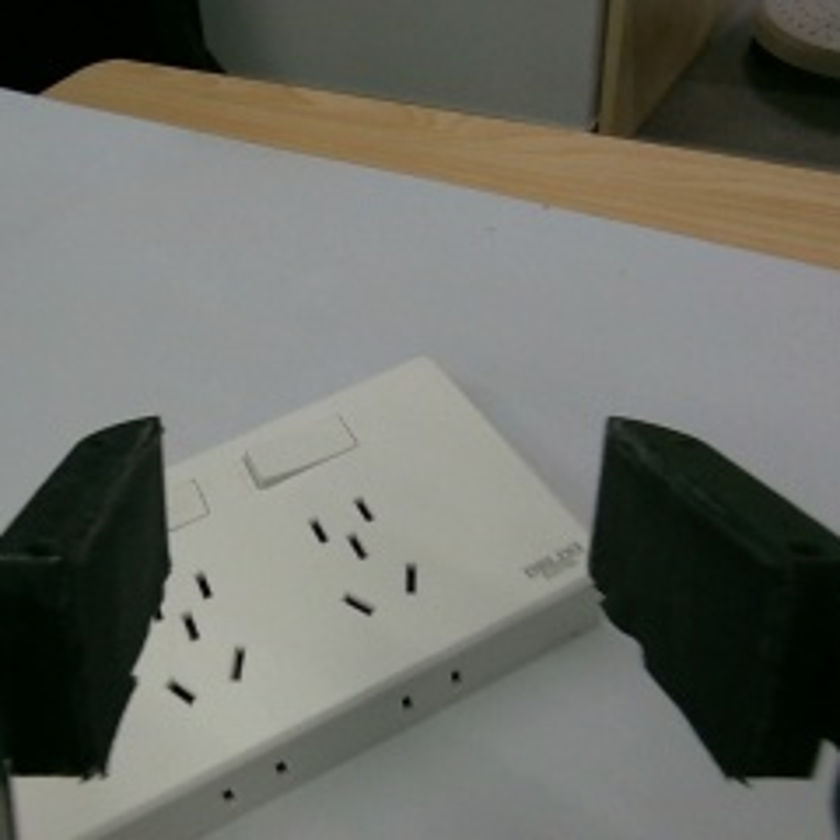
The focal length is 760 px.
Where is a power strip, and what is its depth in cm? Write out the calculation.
Location: (379, 565)
Edge pixels: (189, 464), (341, 756)
Size in the image = √((341 − 189)² + (756 − 464)²) = 329 px
Real size ≈ 8.5 cm
Distance from the camera = focal length × real size ÷ size in the image = 760 × 8.5 ÷ 329 = 19.6 cm
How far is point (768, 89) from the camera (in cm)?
151.8
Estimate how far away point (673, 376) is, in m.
0.24
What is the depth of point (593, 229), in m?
0.29
